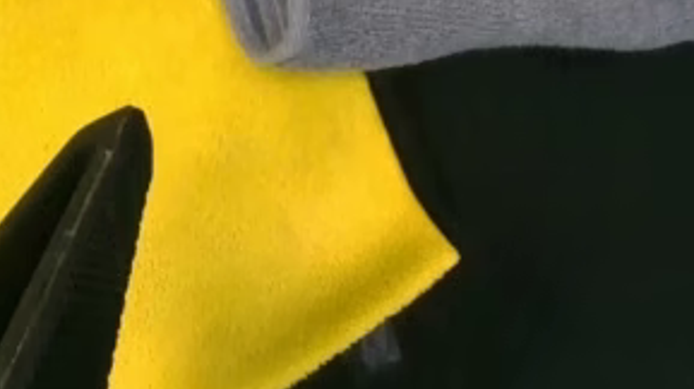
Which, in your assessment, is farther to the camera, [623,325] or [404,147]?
[623,325]

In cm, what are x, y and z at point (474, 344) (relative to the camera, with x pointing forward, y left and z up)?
(26.3, -4.3, -5.1)

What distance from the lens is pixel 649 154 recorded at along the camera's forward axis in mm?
291

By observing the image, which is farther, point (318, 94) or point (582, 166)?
point (582, 166)

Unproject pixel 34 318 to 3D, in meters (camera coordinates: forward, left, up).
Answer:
(0.087, 0.035, -0.014)

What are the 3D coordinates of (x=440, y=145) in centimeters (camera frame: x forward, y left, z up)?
(25.2, -3.0, 1.6)

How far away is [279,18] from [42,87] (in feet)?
0.207

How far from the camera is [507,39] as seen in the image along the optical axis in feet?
0.802

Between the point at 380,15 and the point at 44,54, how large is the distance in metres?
0.088

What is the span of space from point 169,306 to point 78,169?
0.105 m

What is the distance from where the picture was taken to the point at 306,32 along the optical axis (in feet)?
0.656

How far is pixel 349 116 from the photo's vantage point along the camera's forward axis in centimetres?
22.9

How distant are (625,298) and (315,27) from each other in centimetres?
16.5

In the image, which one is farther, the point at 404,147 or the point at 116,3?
the point at 404,147

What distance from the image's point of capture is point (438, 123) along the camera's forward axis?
0.251 meters

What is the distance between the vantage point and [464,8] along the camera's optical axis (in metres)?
0.233

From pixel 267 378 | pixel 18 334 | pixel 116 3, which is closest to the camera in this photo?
pixel 18 334

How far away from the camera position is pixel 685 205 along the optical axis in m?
0.301

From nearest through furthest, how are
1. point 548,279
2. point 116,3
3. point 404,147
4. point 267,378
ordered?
1. point 116,3
2. point 267,378
3. point 404,147
4. point 548,279

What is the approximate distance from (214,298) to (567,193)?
134 millimetres

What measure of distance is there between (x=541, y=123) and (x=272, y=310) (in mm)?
116

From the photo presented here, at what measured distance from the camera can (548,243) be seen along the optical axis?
274mm

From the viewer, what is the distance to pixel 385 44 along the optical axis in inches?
8.50
